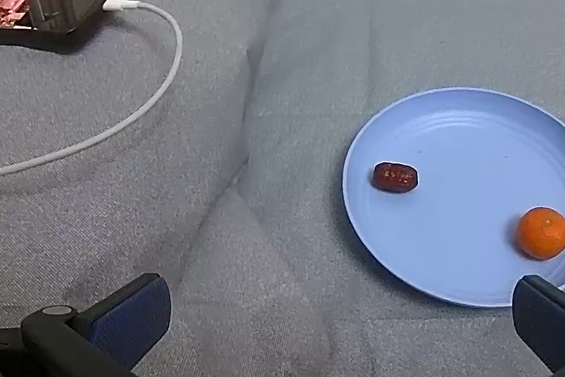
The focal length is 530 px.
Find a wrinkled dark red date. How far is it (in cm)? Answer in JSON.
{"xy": [394, 178], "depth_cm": 37.7}
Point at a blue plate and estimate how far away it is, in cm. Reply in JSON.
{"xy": [488, 155], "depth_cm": 40.5}
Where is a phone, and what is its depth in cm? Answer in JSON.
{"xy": [23, 5], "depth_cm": 28.2}
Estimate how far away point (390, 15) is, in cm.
54.0
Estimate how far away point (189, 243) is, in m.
0.28
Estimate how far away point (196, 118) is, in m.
0.31
